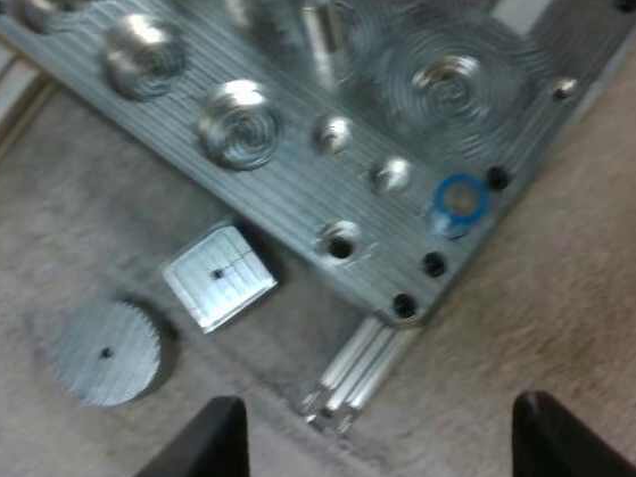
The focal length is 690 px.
Q1. Say whether pixel (229, 229) is located less than 20 cm from the camera that shot this. (Y/N)
A1. N

Q2. Pixel (9, 383) and pixel (542, 3): which is further from the camera?
A2. Pixel (9, 383)

Q3. How far apart, point to point, are pixel (8, 404) and pixel (9, 383), in centimetres? Roughly is fine.
A3. Approx. 1 cm

Q4. What's the distance from my viewpoint to pixel (248, 90), in centimetres? Roughly is fine.
A4. Approx. 30 cm

